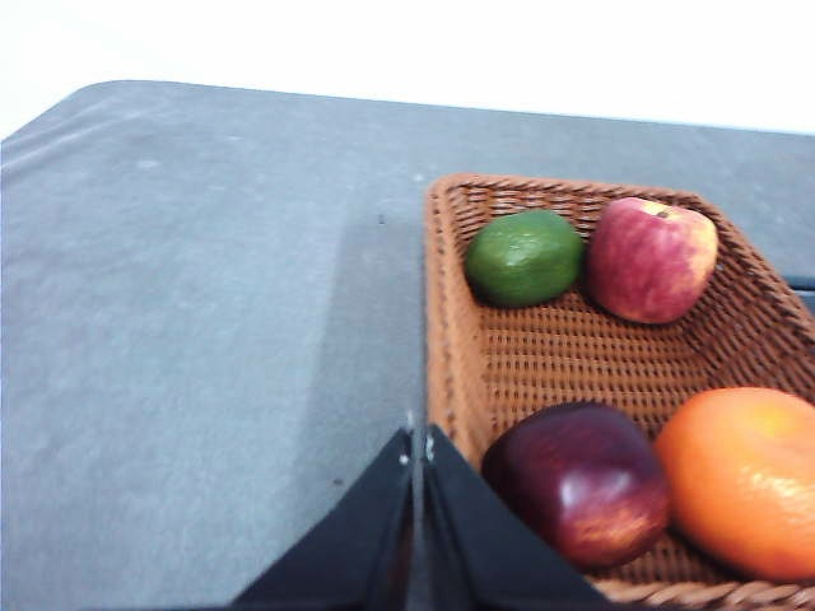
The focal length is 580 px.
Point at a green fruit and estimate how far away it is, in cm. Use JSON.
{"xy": [522, 259], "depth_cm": 33.3}
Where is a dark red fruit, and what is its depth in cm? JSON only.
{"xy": [580, 481], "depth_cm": 19.8}
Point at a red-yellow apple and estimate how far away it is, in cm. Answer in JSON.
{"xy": [650, 259], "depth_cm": 32.4}
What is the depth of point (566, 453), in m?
0.204
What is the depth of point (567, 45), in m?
0.663
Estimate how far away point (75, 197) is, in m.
0.458
